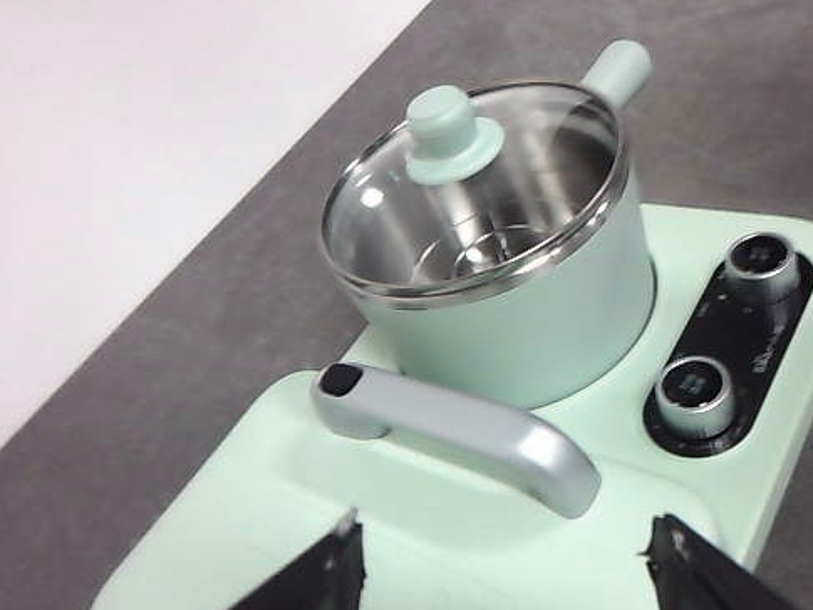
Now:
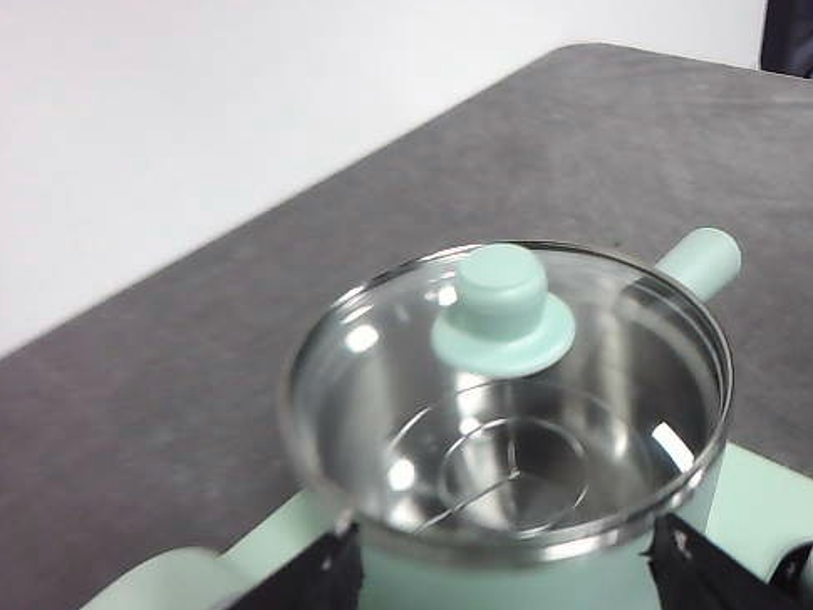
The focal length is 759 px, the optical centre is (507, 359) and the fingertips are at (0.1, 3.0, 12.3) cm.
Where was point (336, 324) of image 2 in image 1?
[348, 190]
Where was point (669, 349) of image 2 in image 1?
[587, 137]
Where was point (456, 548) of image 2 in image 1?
[456, 291]
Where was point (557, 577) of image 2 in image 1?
[528, 291]
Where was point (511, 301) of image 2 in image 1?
[448, 123]
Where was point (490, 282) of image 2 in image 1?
[429, 114]
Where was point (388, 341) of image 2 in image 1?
[391, 196]
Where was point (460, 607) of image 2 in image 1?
[472, 332]
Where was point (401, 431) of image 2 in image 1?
[421, 258]
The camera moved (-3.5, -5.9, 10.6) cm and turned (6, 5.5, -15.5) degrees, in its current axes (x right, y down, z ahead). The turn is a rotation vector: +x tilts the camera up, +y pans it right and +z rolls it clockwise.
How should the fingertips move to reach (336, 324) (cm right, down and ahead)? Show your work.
Same point in image 1: (348, 190)
Lens distortion: small
Without the rotation = (348, 190) rotated by (-6, -5.5, 15.5) degrees = (316, 222)
Shift in y = 222 - 324 = -102 px
Pixels from centre = 222 - 359 = -137 px
Depth = (focal length * move down - pixels from centre * move ahead) / shift = (759 * (-5.9) - (-137) * 10.6) / (-102) = (-4478.1 - (-1452.2)) / (-102) = -3025.9 / (-102) = 29.7 cm
Right of the camera = (x - centre x) * depth / focal length = (336 - 507) * 29.7 / 759 = -6.7 cm
Down from the camera = (y - centre y) * depth / focal length = (324 - 359) * 29.7 / 759 = -1.4 cm
Offset = (right, down, depth) - fingertips = (-6.7, -1.4, 29.7) - (0.1, 3.0, 12.3) = (-6.8, -4.4, 17.4) cm
Between the fingers? no
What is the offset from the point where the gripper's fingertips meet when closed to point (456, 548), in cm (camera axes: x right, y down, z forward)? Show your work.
Same point in image 1: (456, 291)
Lens distortion: small
Without the rotation = (456, 291) rotated by (-6, -5.5, 15.5) degrees = (393, 348)
Shift in y = 348 - 548 = -200 px
Pixels from centre = 348 - 359 = -11 px
Depth = (focal length * move down - pixels from centre * move ahead) / shift = (759 * (-5.9) - (-11) * 10.6) / (-200) = (-4478.1 - (-116.6)) / (-200) = -4361.5 / (-200) = 21.8 cm
Right of the camera = (x - centre x) * depth / focal length = (456 - 507) * 21.8 / 759 = -1.5 cm
Down from the camera = (y - centre y) * depth / focal length = (548 - 359) * 21.8 / 759 = 5.4 cm
Offset = (right, down, depth) - fingertips = (-1.5, 5.4, 21.8) - (0.1, 3.0, 12.3) = (-1.6, 2.4, 9.5) cm
Between the fingers? no
